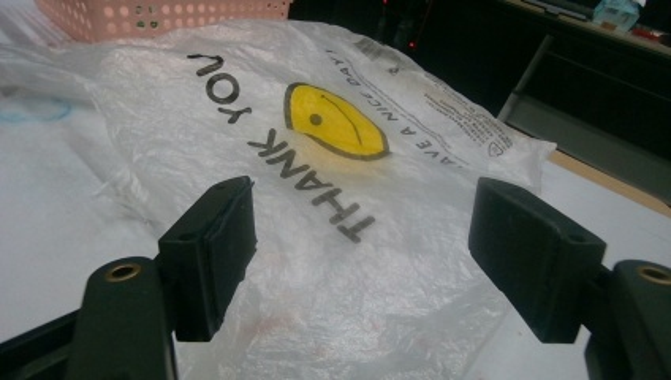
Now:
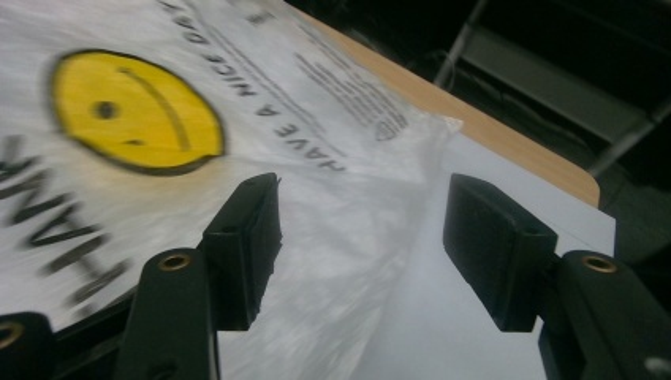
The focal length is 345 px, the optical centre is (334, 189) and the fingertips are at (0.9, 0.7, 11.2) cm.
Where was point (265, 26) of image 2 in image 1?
[399, 75]
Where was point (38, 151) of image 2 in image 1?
[286, 138]
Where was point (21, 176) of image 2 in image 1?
[281, 152]
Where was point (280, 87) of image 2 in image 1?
[414, 116]
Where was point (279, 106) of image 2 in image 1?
[415, 128]
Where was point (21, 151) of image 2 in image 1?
[277, 138]
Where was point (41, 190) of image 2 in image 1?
[294, 161]
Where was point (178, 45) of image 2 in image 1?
[344, 85]
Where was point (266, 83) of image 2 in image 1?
[403, 113]
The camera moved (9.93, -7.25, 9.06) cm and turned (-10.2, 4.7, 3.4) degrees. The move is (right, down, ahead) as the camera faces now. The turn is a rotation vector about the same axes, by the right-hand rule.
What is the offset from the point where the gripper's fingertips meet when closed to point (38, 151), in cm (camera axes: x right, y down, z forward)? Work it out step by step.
Match in image 1: (286, 138)
Lens distortion: small
With the camera's turn undone = (286, 138) rotated by (10.2, -4.7, -3.4) degrees = (249, 76)
Shift in x = 249 - 38 = 211 px
Pixels from centre = 249 - 334 = -85 px
Depth = (focal length * move right - pixels from centre * move ahead) / shift = (345 * 9.93 - (-85) * 9.06) / 211 = (3425.85 - (-770.1)) / 211 = 4195.95 / 211 = 19.9 cm
Right of the camera ≈ -17.3 cm
Down from the camera ≈ -2.2 cm
Offset = (right, down, depth) - fingertips = (-17.3, -2.2, 19.9) - (0.9, 0.7, 11.2) = (-18.2, -2.9, 8.7) cm
Between the fingers? no
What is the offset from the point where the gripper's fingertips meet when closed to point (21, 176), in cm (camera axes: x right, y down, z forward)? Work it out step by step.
Match in image 1: (281, 152)
Lens distortion: small
With the camera's turn undone = (281, 152) rotated by (10.2, -4.7, -3.4) degrees = (245, 91)
Shift in x = 245 - 21 = 224 px
Pixels from centre = 245 - 334 = -89 px
Depth = (focal length * move right - pixels from centre * move ahead) / shift = (345 * 9.93 - (-89) * 9.06) / 224 = (3425.85 - (-806.34)) / 224 = 4232.19 / 224 = 18.9 cm
Right of the camera ≈ -17.4 cm
Down from the camera ≈ -0.7 cm
Offset = (right, down, depth) - fingertips = (-17.4, -0.7, 18.9) - (0.9, 0.7, 11.2) = (-18.3, -1.4, 7.7) cm
Between the fingers? no
